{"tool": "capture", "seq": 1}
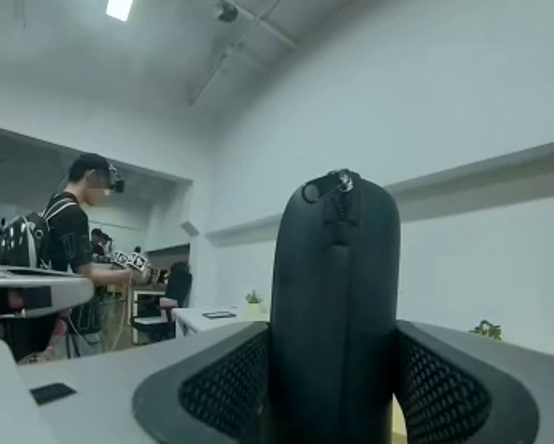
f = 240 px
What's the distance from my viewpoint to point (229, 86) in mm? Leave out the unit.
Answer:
2778
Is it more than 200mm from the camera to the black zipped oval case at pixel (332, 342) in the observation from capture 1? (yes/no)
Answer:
no
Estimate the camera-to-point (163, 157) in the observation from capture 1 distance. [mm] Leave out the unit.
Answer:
2983
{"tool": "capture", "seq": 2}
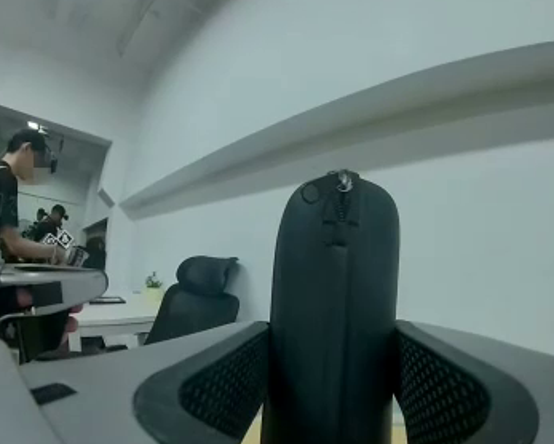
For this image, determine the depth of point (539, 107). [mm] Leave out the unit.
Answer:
324
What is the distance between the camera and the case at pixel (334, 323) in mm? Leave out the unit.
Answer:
95
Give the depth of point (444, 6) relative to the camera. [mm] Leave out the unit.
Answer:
367
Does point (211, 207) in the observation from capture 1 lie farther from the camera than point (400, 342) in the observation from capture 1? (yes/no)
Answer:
yes
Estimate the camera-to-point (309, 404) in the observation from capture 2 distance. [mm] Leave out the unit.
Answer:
94
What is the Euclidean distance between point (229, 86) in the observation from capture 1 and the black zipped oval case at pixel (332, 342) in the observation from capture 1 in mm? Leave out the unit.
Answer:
3249
